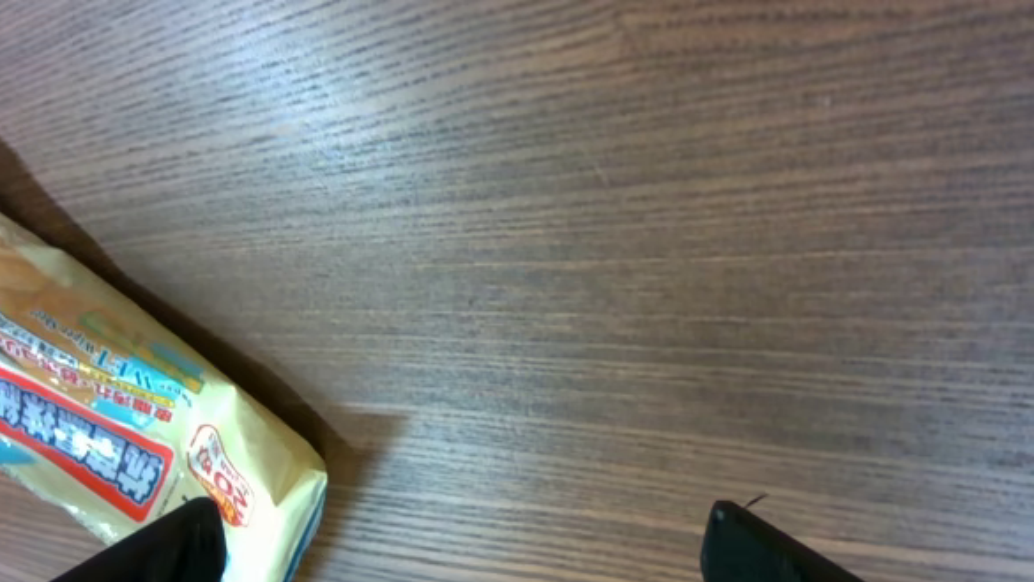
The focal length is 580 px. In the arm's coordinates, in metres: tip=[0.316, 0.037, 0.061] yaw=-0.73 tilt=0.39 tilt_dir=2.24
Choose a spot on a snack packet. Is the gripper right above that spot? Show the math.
Snack packet: pixel (73, 390)
Going straight down, the gripper lands at: (564, 353)
Offset right in the image ≈ -0.179 m
Offset up in the image ≈ -0.037 m
Image right, in the arm's axes = (cos(yaw), sin(yaw)) = (cos(-0.73), sin(-0.73)) = (0.745, -0.667)
Image up, in the arm's axes = (-sin(yaw), cos(yaw)) = (0.667, 0.745)
Move = offset right × image right + offset up × image up = -0.179 × (0.745, -0.667) + (-0.037) × (0.667, 0.745) = (-0.158, 0.092) m
Target = tip + move = (0.316, 0.037) + (-0.158, 0.092) = (0.158, 0.129) m
Distance to move = √((-0.158)² + 0.092²) = 0.183 m
Lined up (within 0.02 m)? 0.183 ≥ 0.02, so no
